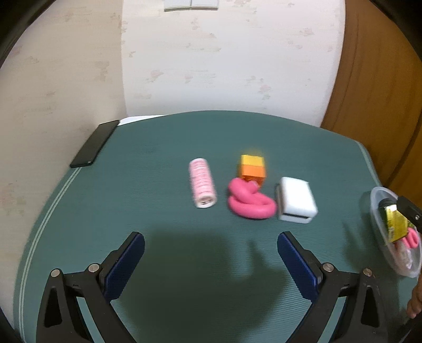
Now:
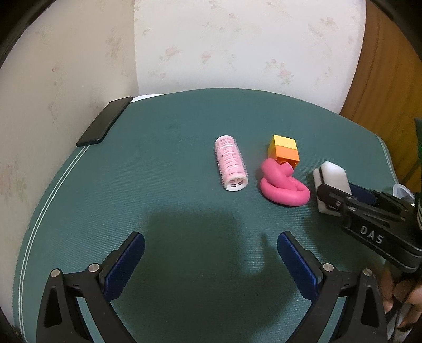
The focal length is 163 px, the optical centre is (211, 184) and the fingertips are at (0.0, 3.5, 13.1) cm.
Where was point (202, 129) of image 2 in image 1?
[180, 152]
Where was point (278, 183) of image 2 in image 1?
[244, 199]
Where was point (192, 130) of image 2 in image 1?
[171, 153]
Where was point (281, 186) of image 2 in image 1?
[247, 202]
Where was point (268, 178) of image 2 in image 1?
[235, 195]
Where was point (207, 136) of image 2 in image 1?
[184, 158]
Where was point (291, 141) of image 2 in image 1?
[259, 159]
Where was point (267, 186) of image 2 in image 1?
[234, 202]
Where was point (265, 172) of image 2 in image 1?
[231, 190]
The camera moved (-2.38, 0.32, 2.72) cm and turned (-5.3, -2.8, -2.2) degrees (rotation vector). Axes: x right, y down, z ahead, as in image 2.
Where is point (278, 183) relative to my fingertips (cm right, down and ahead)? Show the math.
Same point in image 1: (244, 199)
Lens distortion: too large to triangulate
Depth ~ 16.1 cm
Right of the camera ~ 7.0 cm
Down from the camera ~ -0.1 cm
From the fingertips = (right, down, depth) - fingertips = (7.0, -0.1, 16.1) - (0.0, 3.5, 13.1) = (7.0, -3.6, 3.0) cm
Is that point where the fingertips would close? no
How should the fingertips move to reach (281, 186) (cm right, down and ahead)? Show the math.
Same point in image 1: (247, 202)
Lens distortion: too large to triangulate
Depth ~ 16.1 cm
Right of the camera ~ 7.3 cm
Down from the camera ~ 0.3 cm
From the fingertips = (right, down, depth) - fingertips = (7.3, 0.3, 16.1) - (0.0, 3.5, 13.1) = (7.3, -3.2, 3.0) cm
Is that point where the fingertips would close? no
